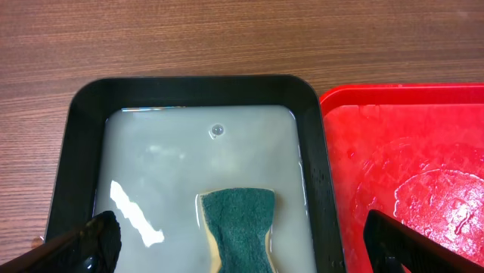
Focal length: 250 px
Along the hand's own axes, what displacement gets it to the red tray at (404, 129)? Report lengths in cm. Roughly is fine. Go 15cm right, 2cm down and 14cm forward.
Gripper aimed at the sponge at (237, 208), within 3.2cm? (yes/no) No
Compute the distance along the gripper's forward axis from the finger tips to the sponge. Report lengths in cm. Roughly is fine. The sponge: 7cm.
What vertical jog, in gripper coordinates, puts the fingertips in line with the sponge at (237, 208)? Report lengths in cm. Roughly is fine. Move the gripper 6cm down.
